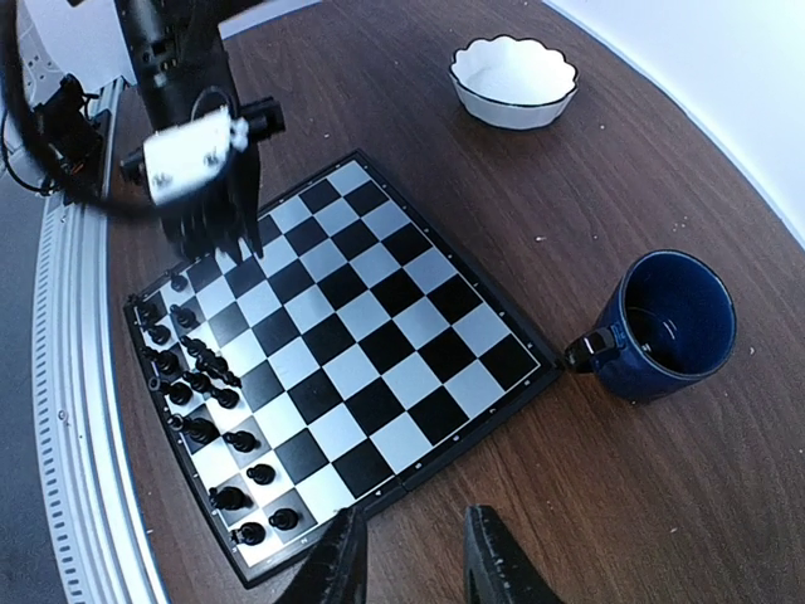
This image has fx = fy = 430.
- the dark blue mug horizontal offset from tool tip: right 198 millimetres
- the board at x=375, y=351 left/right of gripper: left
